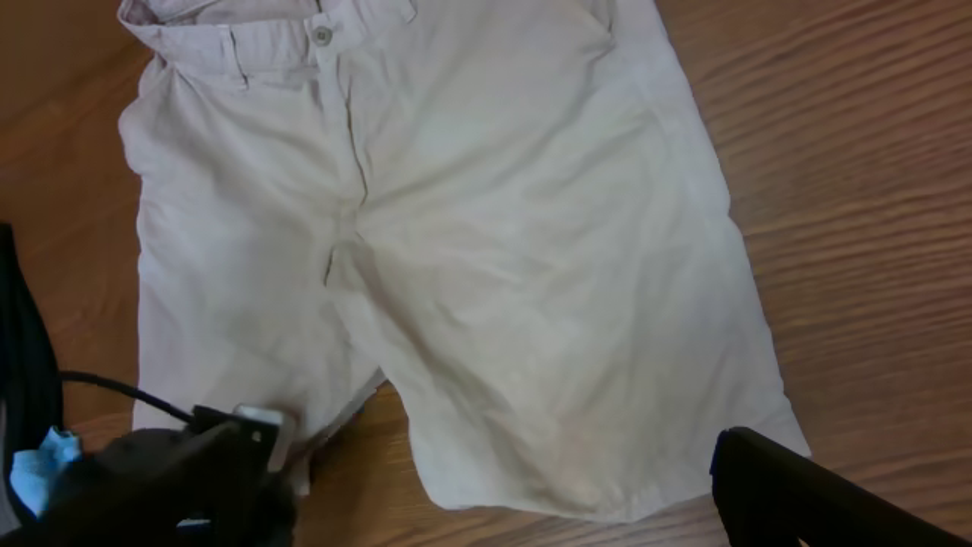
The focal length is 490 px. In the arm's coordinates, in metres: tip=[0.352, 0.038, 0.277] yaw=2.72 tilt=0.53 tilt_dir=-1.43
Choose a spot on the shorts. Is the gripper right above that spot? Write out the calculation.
Shorts: pixel (433, 213)
Going straight down, the gripper lands at: (597, 323)
Error right in the picture ≈ -0.128 m
Error up in the picture ≈ 0.085 m
Picture right, in the arm's axes = (cos(yaw), sin(yaw)) = (cos(2.72), sin(2.72)) = (-0.912, 0.409)
Picture up, in the arm's axes = (-sin(yaw), cos(yaw)) = (-0.409, -0.912)
Move = error right * picture right + error up * picture up = -0.128 * (-0.912, 0.409) + 0.085 * (-0.409, -0.912) = (0.082, -0.130) m
Target = tip + move = (0.352, 0.038) + (0.082, -0.130) = (0.434, -0.092) m
Distance to move = sqrt(0.082^2 + (-0.130)^2) = 0.154 m
Lined up (within 0.02 m)? 0.154 >= 0.02, so no
